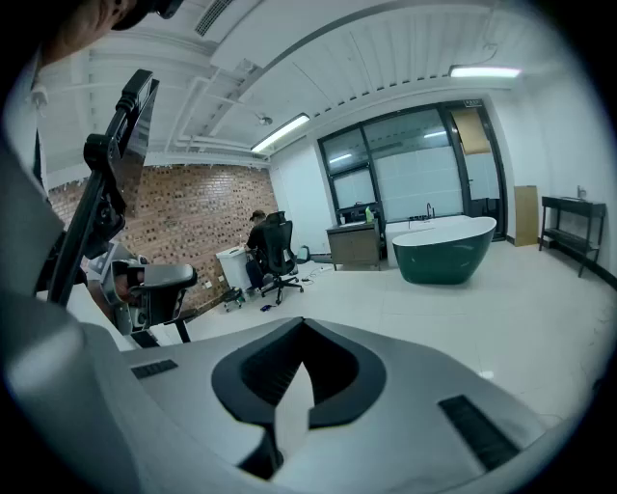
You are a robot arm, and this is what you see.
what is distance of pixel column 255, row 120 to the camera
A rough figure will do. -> 1.9 meters.
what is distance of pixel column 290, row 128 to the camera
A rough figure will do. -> 1.9 meters.
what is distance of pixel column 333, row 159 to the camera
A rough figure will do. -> 2.8 meters.
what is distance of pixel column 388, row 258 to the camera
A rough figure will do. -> 2.1 meters.
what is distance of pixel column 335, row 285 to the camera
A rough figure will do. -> 2.0 meters.
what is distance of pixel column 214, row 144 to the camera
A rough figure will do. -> 2.0 meters.
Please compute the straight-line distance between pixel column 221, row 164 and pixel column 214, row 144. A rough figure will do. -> 0.4 meters.
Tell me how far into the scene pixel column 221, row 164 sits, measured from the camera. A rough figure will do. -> 2.3 meters.
